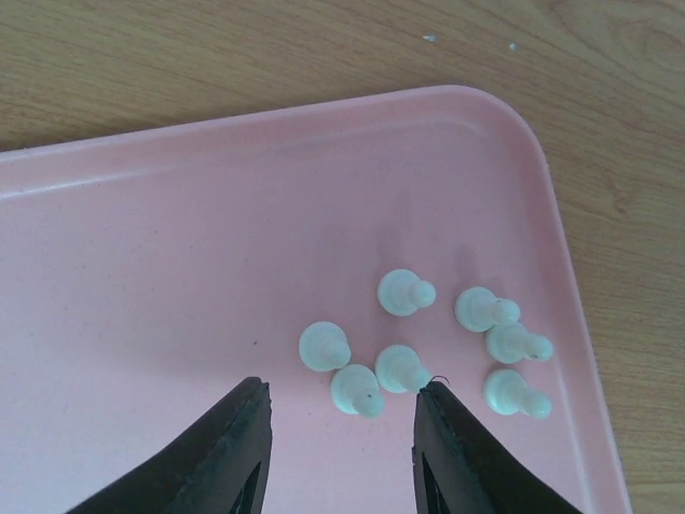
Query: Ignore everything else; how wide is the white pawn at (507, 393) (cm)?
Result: It's about 1.2 centimeters across.
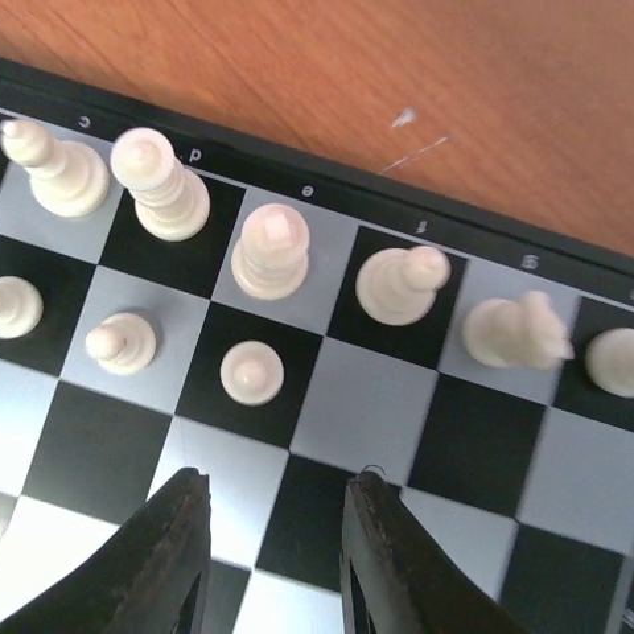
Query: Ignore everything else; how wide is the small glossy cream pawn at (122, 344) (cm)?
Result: It's about 1.6 centimeters across.
